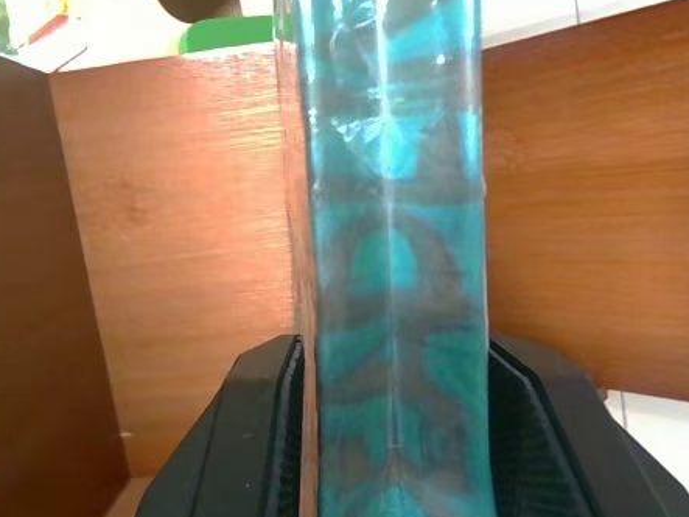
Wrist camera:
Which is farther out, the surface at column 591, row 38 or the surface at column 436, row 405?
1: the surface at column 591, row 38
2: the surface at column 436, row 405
1
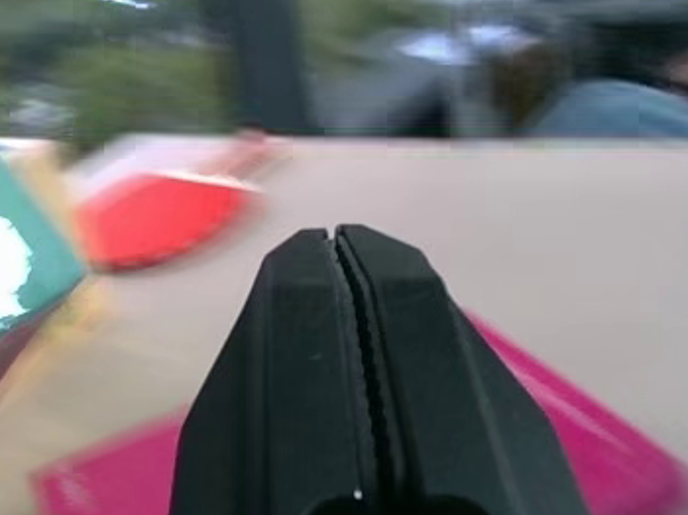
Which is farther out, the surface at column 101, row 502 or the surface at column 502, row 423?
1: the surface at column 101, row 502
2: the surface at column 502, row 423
1
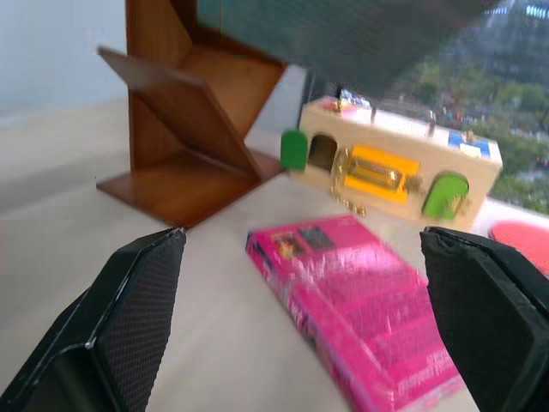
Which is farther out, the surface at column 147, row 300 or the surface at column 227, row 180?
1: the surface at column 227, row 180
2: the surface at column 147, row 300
1
